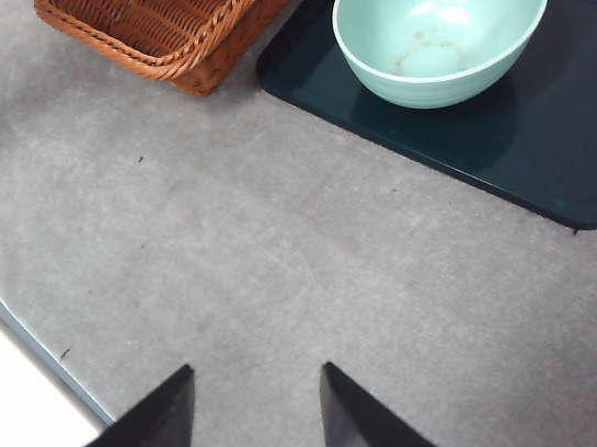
### The bowl seen at (423, 54) is fixed in place; which horizontal direction should the dark tray seen at (520, 141) be shifted to reach it?
a. left b. right
a

### robot gripper, reach the dark tray seen at (520, 141): which vertical image direction?
a. up b. down
a

### Picture-wise, does getting the dark tray seen at (520, 141) to the bowl seen at (423, 54) require moving it down or up?
a. up b. down
a

### gripper goes 50 cm forward, fingertips past the bowl seen at (423, 54)?
a. Yes b. No
a

